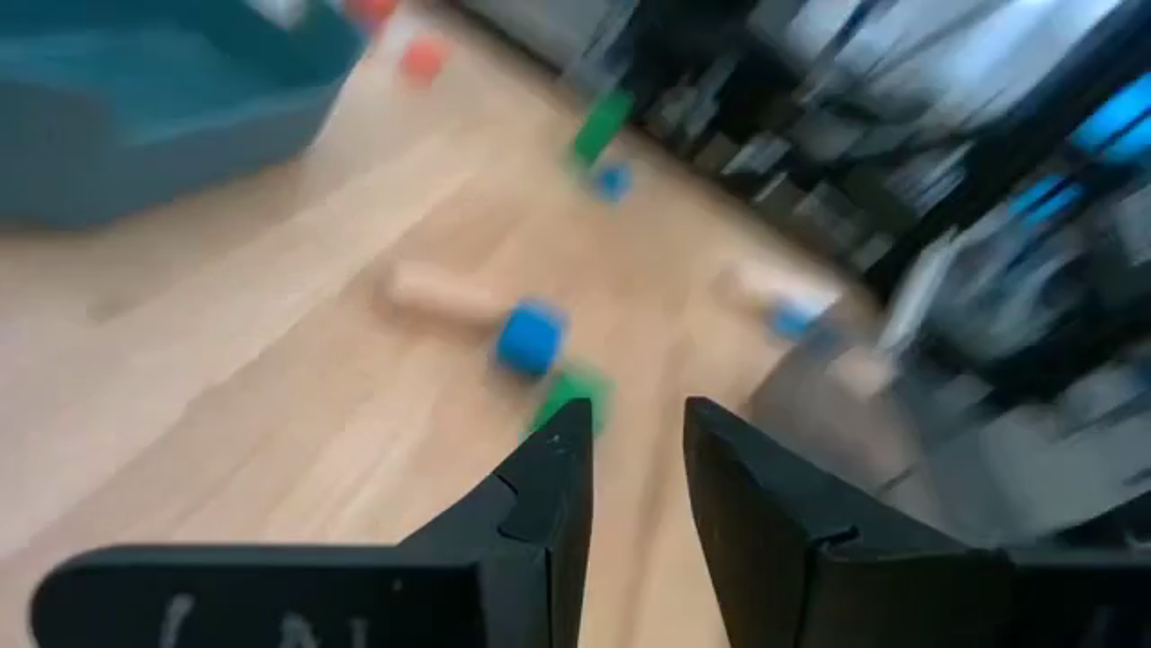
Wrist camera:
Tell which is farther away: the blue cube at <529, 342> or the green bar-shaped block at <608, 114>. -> The green bar-shaped block
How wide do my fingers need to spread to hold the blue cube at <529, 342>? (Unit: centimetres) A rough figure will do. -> Around 3 cm
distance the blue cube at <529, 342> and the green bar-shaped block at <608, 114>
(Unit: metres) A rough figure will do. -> Around 0.29 m
